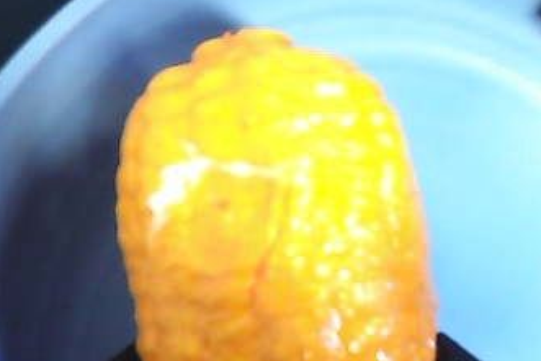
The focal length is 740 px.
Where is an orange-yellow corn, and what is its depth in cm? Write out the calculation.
Location: (273, 236)
Edges: (138, 322), (430, 288)
Apparent size = sqrt((430 - 138)**2 + (322 - 288)**2) = 294 px
Physical size ~ 3.9 cm
Depth = focal length * physical size / apparent size = 740 * 3.9 / 294 = 9.8 cm
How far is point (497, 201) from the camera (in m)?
0.177
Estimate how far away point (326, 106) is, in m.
0.098
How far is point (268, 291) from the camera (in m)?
0.090
